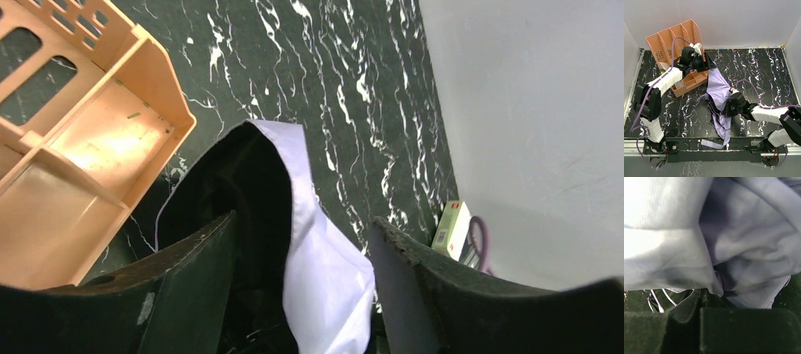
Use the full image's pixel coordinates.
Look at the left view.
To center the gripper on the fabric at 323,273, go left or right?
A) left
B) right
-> B) right
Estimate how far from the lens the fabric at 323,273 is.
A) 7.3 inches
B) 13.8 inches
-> A) 7.3 inches
